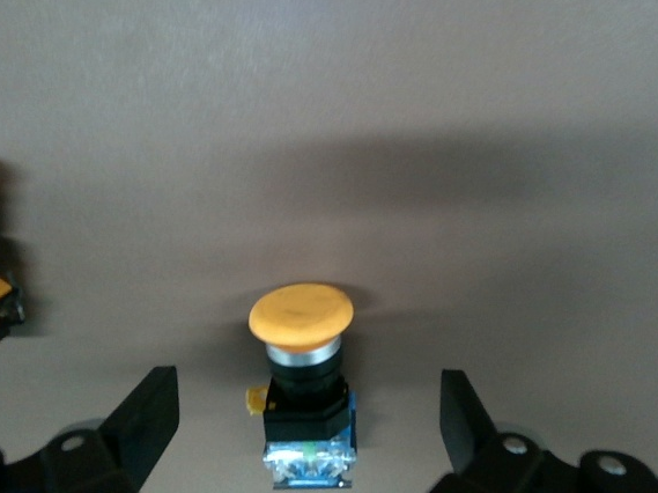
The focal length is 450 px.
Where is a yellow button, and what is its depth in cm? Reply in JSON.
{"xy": [297, 318], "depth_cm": 16.2}
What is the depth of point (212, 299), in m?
0.185
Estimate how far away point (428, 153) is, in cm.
17.0
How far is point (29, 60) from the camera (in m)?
0.162
